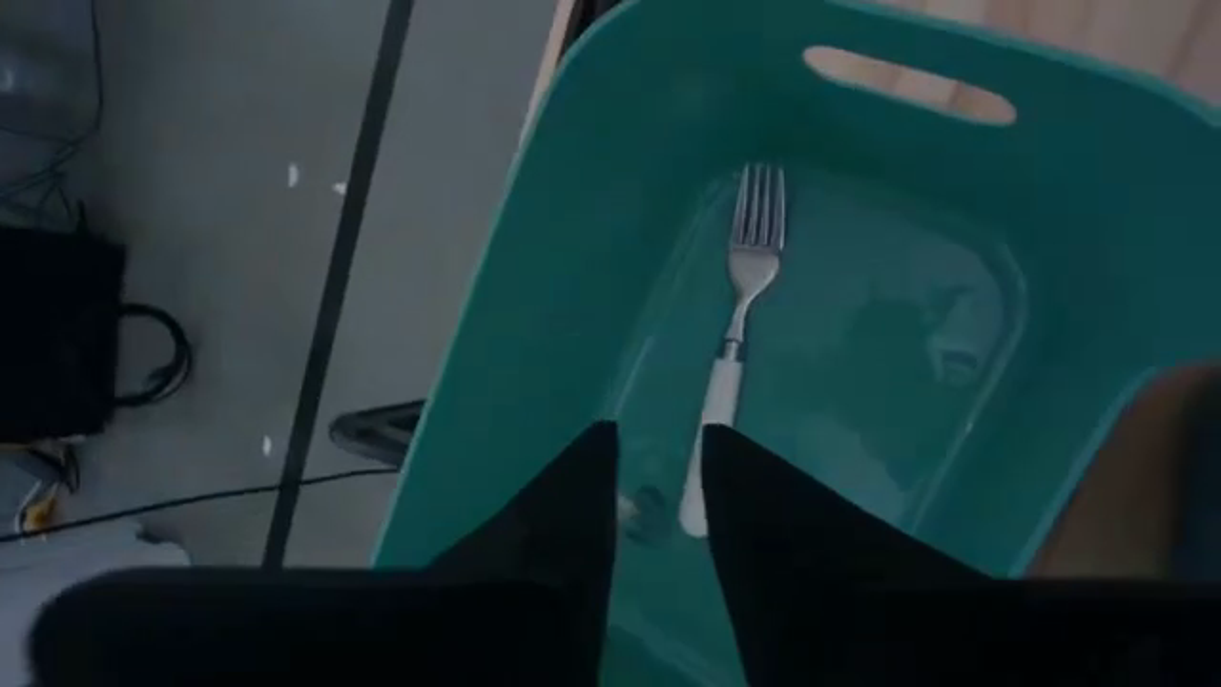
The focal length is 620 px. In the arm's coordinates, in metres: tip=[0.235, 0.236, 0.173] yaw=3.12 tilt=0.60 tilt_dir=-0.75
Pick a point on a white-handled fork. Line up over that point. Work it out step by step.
White-handled fork: at (756, 241)
Spot straight below the gripper: (826, 406)
Offset right in the image ≈ -0.028 m
Offset up in the image ≈ 0.073 m
Image right, in the arm's axes = (cos(yaw), sin(yaw)) = (cos(3.12), sin(3.12)) = (-1.000, 0.022)
Image up, in the arm's axes = (-sin(yaw), cos(yaw)) = (-0.022, -1.000)
Move = offset right × image right + offset up × image up = -0.028 × (-1.000, 0.022) + 0.073 × (-0.022, -1.000) = (0.026, -0.074) m
Target = tip + move = (0.235, 0.236) + (0.026, -0.074) = (0.261, 0.162) m
Length of the move = √(0.026² + (-0.074)²) = 0.078 m
Lined up to begin with (within 0.02 m)? 0.078 ≥ 0.02, so no
